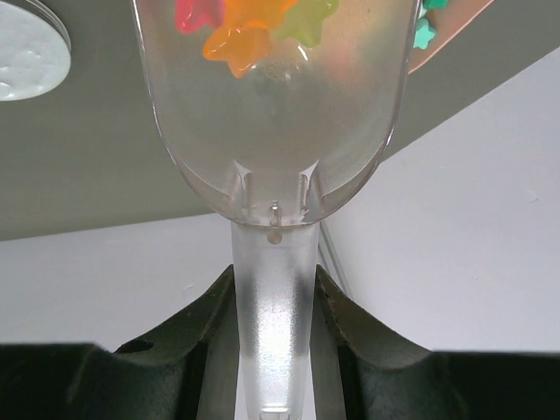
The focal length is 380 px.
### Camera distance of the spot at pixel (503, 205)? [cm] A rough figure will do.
About 57 centimetres

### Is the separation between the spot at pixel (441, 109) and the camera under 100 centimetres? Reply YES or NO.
YES

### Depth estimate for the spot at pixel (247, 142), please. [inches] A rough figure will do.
About 4 inches

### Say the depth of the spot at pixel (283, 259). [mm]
About 117 millimetres

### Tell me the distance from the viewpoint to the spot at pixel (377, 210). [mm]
About 759 millimetres

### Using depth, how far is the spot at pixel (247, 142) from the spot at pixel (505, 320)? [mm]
About 624 millimetres

